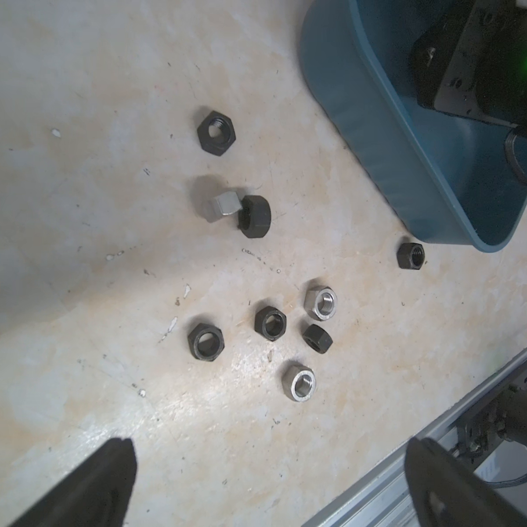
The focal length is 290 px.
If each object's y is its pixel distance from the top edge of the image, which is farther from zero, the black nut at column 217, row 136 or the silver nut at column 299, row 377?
the silver nut
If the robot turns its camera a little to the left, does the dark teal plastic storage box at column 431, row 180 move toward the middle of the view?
no
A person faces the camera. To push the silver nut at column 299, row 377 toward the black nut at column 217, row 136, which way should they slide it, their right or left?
right
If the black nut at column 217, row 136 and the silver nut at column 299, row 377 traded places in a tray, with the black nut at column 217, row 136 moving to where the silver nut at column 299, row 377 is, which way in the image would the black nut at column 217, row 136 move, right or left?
right
